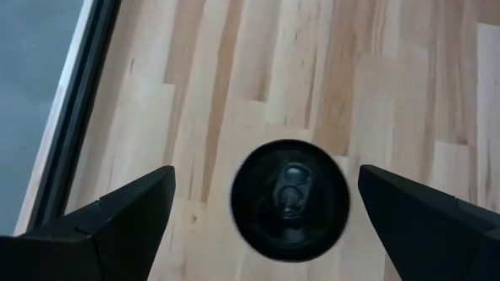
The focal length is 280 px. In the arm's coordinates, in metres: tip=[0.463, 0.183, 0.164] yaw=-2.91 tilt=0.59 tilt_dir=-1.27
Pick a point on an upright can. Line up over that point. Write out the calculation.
Upright can: at (289, 200)
Where the gripper would land: (268, 180)
Offset right in the image ≈ 0.009 m
Offset up in the image ≈ -0.009 m
Image right, in the arm's axes = (cos(yaw), sin(yaw)) = (cos(-2.91), sin(-2.91)) = (-0.973, -0.230)
Image up, in the arm's axes = (-sin(yaw), cos(yaw)) = (0.230, -0.973)
Move = offset right × image right + offset up × image up = 0.009 × (-0.973, -0.230) + (-0.009) × (0.230, -0.973) = (-0.011, 0.007) m
Target = tip + move = (0.463, 0.183) + (-0.011, 0.007) = (0.452, 0.190) m
Distance to move = √((-0.011)² + 0.007²) = 0.013 m
Already lined up (within 0.02 m)? 0.013 < 0.02, so yes
